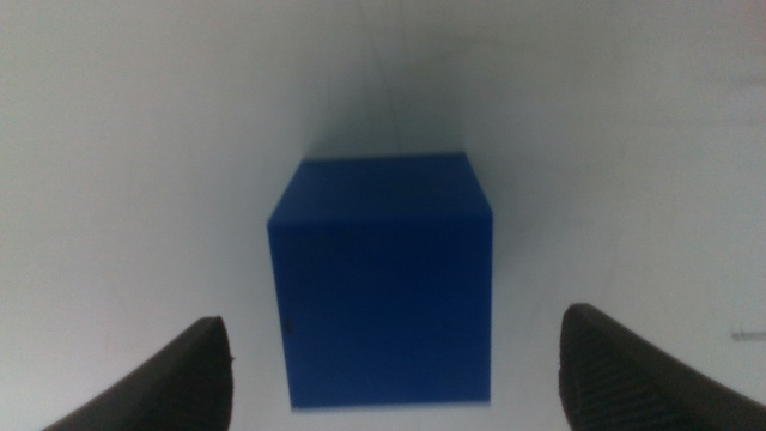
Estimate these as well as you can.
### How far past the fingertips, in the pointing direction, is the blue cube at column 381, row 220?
Approximately 0.5 in.

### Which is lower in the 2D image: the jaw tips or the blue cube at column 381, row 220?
The jaw tips.

